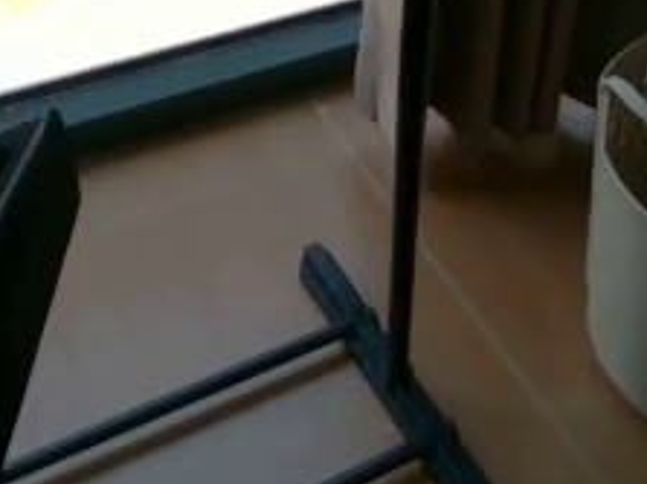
Query: Tell me how far into the scene the spot at [346, 137] sits, measured from the camera. Use cm. Digits only.
Result: 122.3
Query: Tell me how far into the scene the spot at [111, 94] sits, measured from the camera. Use cm. Digits only.
Result: 120.3
Query: Tell me how far into the scene the spot at [248, 450] sits, measured from the camera. Use cm. Digits only.
Result: 93.7
